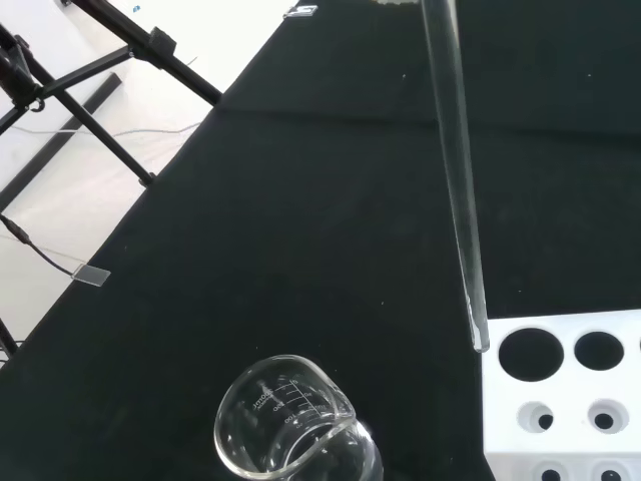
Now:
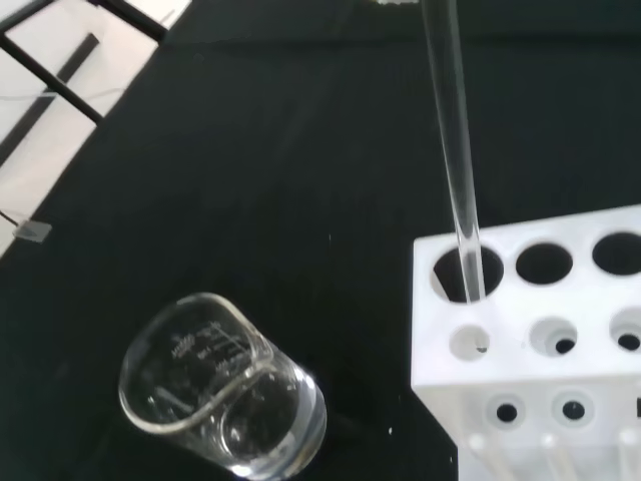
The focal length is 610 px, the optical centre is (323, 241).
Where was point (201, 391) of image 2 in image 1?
[271, 440]
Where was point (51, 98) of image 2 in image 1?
[70, 134]
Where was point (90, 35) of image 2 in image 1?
[113, 75]
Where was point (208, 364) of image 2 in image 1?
[280, 416]
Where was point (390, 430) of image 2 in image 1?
out of view
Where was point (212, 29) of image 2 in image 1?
[266, 98]
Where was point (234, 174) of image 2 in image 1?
[289, 237]
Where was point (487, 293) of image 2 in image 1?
[549, 373]
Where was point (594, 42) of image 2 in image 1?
[624, 144]
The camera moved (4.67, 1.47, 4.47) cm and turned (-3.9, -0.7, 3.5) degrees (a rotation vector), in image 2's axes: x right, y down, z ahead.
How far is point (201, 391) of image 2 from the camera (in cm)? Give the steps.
Same point in image 1: (271, 440)
Lens distortion: small
Corrected for the turn = (271, 440) rotated by (3.9, 0.7, -3.5) degrees = (290, 397)
Disparity in x = 290 - 201 = 89 px
Pixels from centre = 290 - 323 = -33 px
Depth = (focal length * move right - pixels from centre * move ahead) / disparity = (610 * 4.67 - (-33) * 4.47) / 89 = (2848.7 - (-147.51)) / 89 = 2996.21 / 89 = 33.7 cm
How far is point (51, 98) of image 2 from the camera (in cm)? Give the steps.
Same point in image 1: (70, 134)
Lens distortion: small
Corrected for the turn = (70, 134) rotated by (3.9, 0.7, -3.5) degrees = (68, 107)
Disparity in x = 68 - 51 = 17 px
Pixels from centre = 68 - 323 = -255 px
Depth = (focal length * move right - pixels from centre * move ahead) / disparity = (610 * 4.67 - (-255) * 4.47) / 17 = (2848.7 - (-1139.85)) / 17 = 3988.55 / 17 = 234.6 cm
